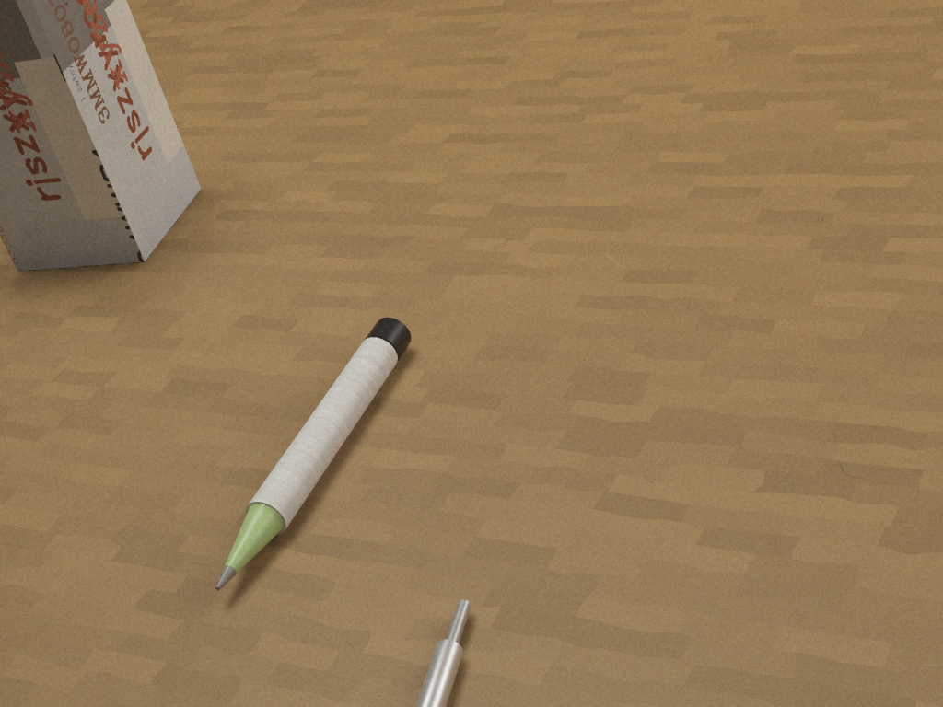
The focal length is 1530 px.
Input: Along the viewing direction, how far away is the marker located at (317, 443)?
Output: Depth: 20.1in.
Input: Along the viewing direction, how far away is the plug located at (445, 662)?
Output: Depth: 16.5in.
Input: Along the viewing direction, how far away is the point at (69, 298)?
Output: Depth: 26.3in.
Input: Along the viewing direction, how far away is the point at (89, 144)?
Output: Depth: 25.4in.
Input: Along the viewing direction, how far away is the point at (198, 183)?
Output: Depth: 28.5in.
